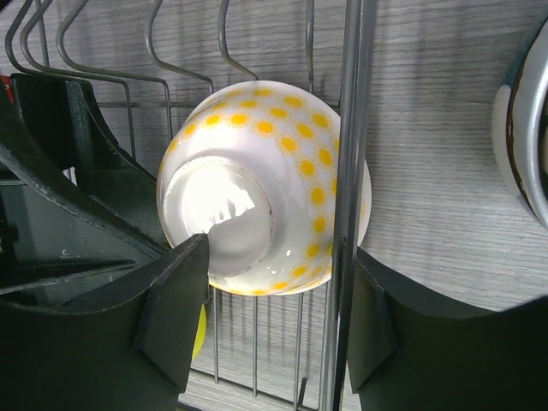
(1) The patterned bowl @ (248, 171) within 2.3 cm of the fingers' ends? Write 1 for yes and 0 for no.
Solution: 0
